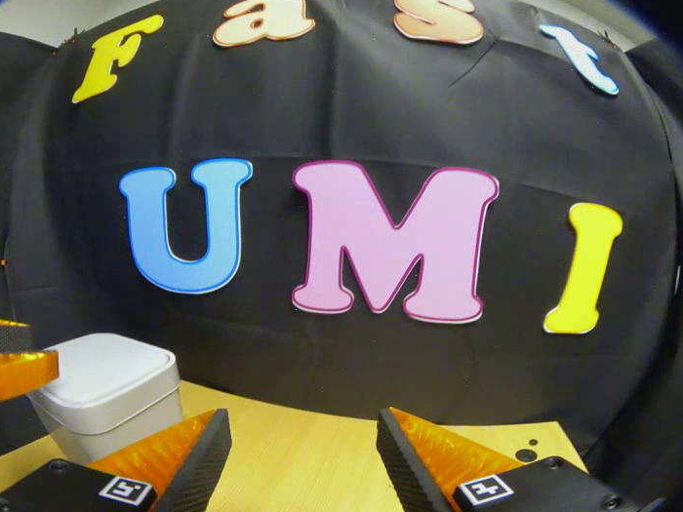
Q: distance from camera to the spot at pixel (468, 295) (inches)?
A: 20.3 inches
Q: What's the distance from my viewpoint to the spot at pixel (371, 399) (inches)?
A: 24.0 inches
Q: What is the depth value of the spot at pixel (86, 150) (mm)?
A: 611 millimeters
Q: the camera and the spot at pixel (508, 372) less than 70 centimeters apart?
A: yep
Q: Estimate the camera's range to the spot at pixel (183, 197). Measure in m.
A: 0.586 meters
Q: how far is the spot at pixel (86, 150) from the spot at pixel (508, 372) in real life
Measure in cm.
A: 121.6 centimeters
